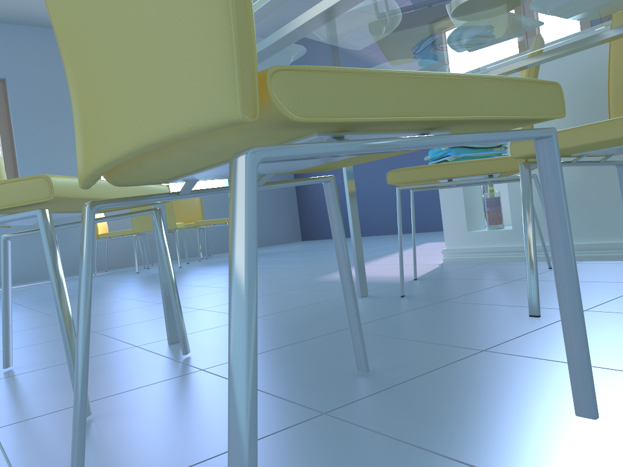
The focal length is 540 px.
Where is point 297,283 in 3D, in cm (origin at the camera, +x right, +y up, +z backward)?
(-6, -21, -233)

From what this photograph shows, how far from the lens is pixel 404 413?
0.70 meters

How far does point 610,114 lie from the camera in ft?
4.37

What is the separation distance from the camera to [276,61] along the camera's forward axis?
106cm

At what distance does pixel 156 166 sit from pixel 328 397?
0.45 m

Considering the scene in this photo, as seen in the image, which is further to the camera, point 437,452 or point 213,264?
point 213,264

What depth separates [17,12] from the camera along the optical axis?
197 inches

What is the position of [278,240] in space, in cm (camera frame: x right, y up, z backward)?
(-42, -9, -691)

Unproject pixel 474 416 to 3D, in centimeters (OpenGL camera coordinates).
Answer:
(20, -22, -66)

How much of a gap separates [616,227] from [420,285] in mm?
691

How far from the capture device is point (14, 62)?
17.2 ft

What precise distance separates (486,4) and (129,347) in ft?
3.61

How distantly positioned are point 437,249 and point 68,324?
2.59 m

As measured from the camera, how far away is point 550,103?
22.4 inches

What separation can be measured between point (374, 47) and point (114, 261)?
518cm

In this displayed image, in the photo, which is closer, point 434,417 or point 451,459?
point 451,459

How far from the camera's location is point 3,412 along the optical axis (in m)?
0.92

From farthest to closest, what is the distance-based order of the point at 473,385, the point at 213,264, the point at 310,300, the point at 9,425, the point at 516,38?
1. the point at 213,264
2. the point at 310,300
3. the point at 516,38
4. the point at 9,425
5. the point at 473,385

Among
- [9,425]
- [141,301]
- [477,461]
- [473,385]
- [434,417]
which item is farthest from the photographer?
[141,301]

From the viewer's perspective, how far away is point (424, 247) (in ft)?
11.2

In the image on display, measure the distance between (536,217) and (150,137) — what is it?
165 centimetres

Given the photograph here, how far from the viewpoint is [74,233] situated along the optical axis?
5469 millimetres

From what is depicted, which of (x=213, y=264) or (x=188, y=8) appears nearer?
(x=188, y=8)
